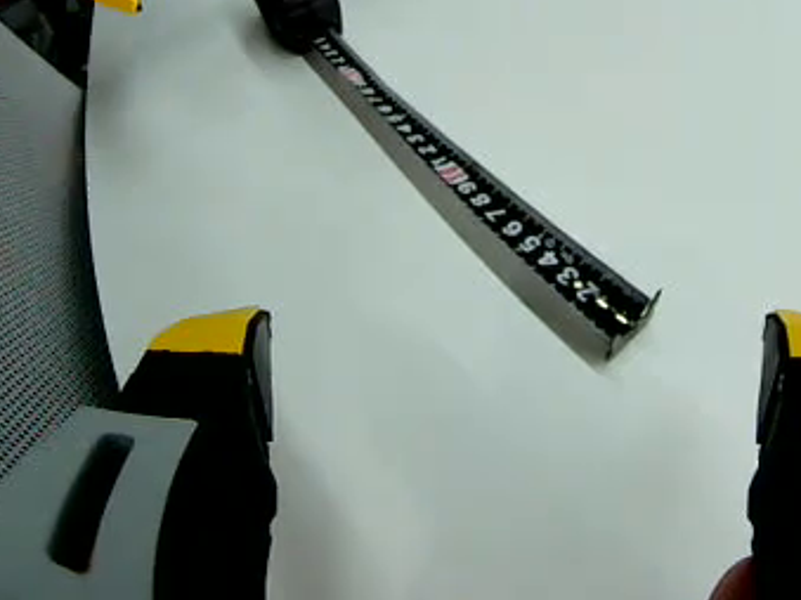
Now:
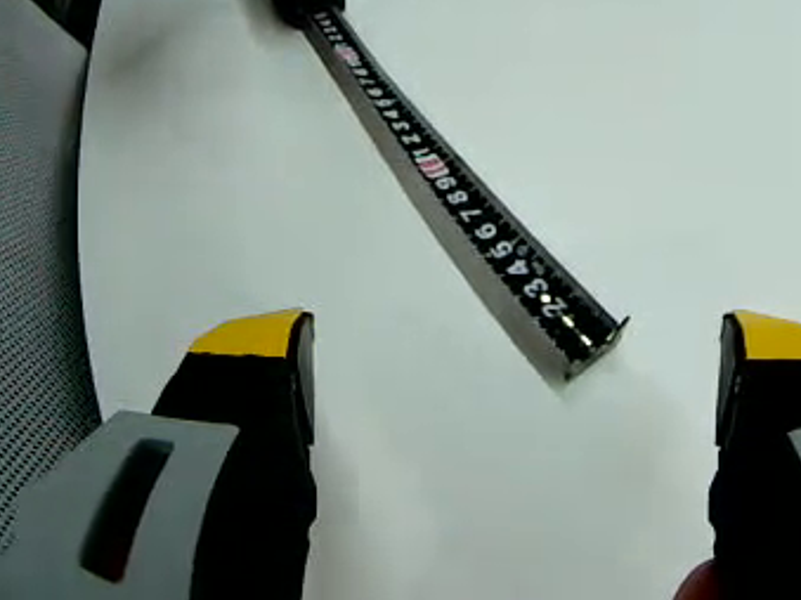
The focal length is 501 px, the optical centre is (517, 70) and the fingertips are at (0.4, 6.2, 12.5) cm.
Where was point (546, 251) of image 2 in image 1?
[574, 241]
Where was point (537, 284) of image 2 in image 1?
[568, 272]
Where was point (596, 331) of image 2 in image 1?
[630, 308]
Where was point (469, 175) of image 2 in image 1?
[488, 179]
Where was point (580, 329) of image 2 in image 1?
[614, 308]
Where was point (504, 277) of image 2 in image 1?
[537, 269]
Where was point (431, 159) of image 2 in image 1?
[449, 167]
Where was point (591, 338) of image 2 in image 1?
[626, 316]
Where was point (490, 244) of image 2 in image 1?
[518, 240]
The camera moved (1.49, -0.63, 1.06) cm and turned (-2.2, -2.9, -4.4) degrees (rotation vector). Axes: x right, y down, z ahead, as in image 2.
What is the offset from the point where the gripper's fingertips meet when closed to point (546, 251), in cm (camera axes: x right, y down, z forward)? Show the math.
Same point in image 1: (574, 241)
Lens distortion: small
Corrected for the turn = (574, 241) rotated by (2.2, 2.9, 4.4) degrees = (586, 226)
Disparity in x = 586 − 546 = 40 px
Pixels from centre = 586 − 517 = 69 px
Depth = (focal length × move right − pixels from centre × move ahead) / disparity = (501 × 1.49 − 69 × 1.06) / 40 = (746.49 − 73.14) / 40 = 673.35 / 40 = 16.8 cm
Right of the camera ≈ 1.0 cm
Down from the camera ≈ 6.4 cm
Offset = (right, down, depth) − fingertips = (1.0, 6.4, 16.8) − (0.4, 6.2, 12.5) = (0.6, 0.2, 4.3) cm
Between the fingers? no
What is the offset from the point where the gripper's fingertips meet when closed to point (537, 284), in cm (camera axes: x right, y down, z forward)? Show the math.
Same point in image 1: (568, 272)
Lens distortion: small
Corrected for the turn = (568, 272) rotated by (2.2, 2.9, 4.4) degrees = (578, 255)
Disparity in x = 578 − 537 = 41 px
Pixels from centre = 578 − 517 = 61 px
Depth = (focal length × move right − pixels from centre × move ahead) / disparity = (501 × 1.49 − 61 × 1.06) / 41 = (746.49 − 64.66) / 41 = 681.83 / 41 = 16.6 cm
Right of the camera ≈ 0.7 cm
Down from the camera ≈ 7.6 cm
Offset = (right, down, depth) − fingertips = (0.7, 7.6, 16.6) − (0.4, 6.2, 12.5) = (0.3, 1.4, 4.1) cm
Between the fingers? no
